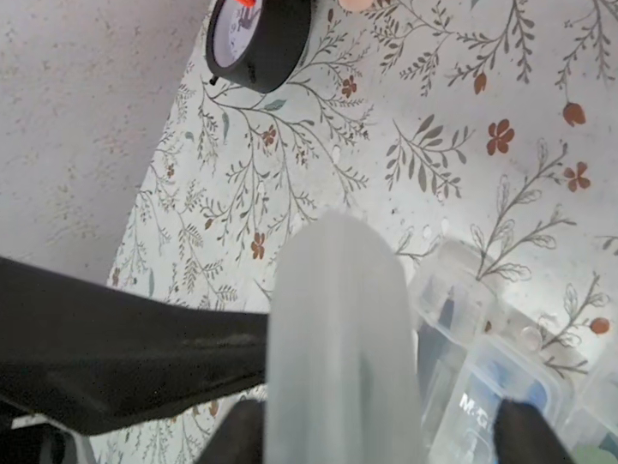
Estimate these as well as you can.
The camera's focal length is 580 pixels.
Question: Looking at this photo, is pixel (334, 37) or pixel (606, 147) farther from where the picture was taken?
Answer: Pixel (334, 37)

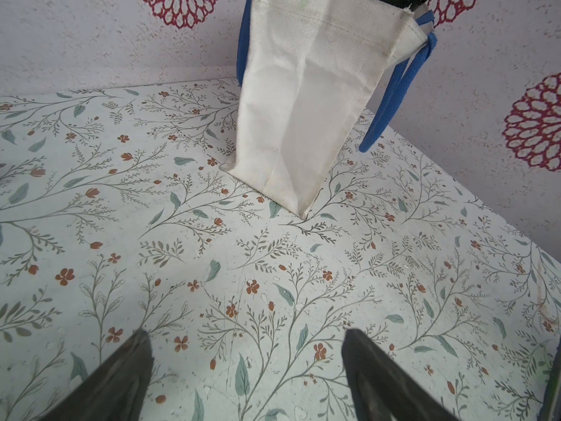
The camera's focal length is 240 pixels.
Question: Looking at this photo, is pixel (373, 31) or pixel (453, 188) farther from where the picture was taken?
Answer: Pixel (453, 188)

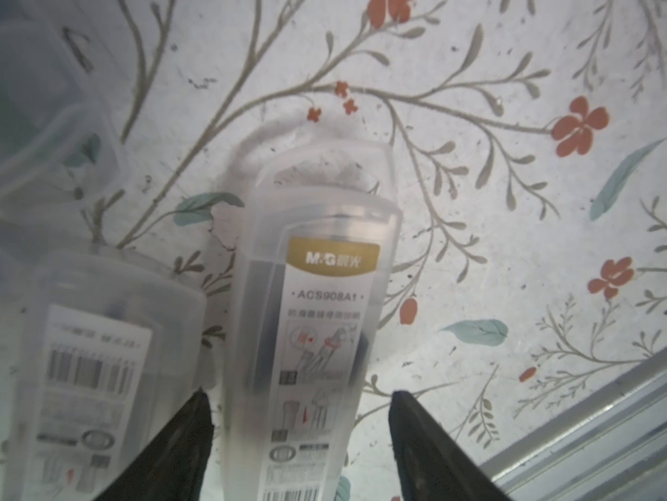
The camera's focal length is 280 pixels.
Question: Looking at this photo, is pixel (641, 30) or pixel (615, 477) farther from where the picture was taken?
Answer: Pixel (615, 477)

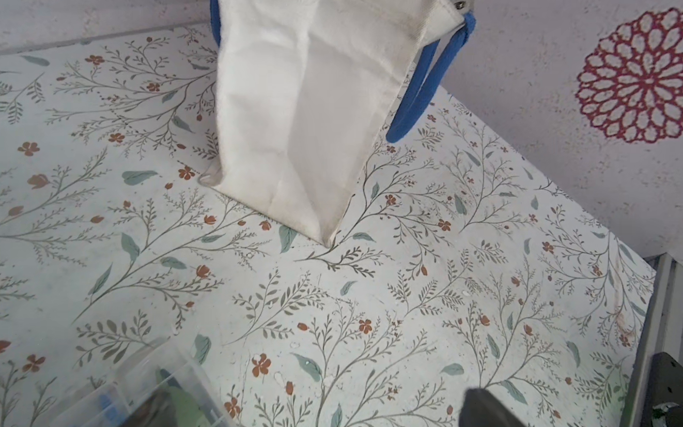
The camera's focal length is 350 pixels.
Question: Looking at this photo, is pixel (172, 17) or pixel (282, 401) farther from where the picture was taken?
Answer: Pixel (172, 17)

